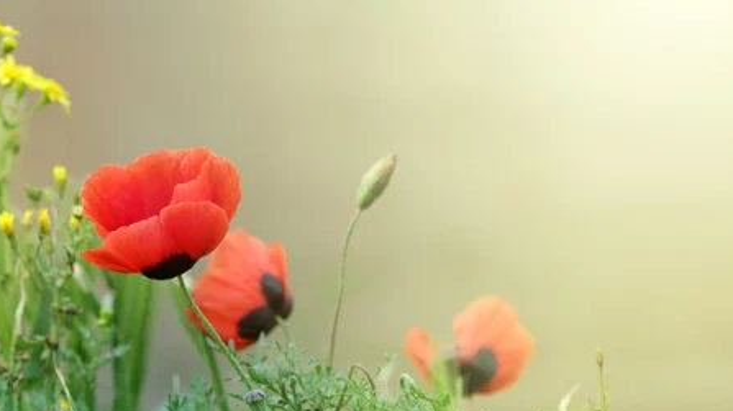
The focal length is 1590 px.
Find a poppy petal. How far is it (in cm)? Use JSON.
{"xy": [130, 190], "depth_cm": 53.9}
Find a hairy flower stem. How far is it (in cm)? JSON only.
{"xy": [341, 285], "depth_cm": 56.9}
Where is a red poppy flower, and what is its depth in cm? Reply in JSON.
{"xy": [161, 212], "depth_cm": 51.4}
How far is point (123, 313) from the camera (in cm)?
72.3
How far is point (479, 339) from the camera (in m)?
0.656
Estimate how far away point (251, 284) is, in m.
0.639
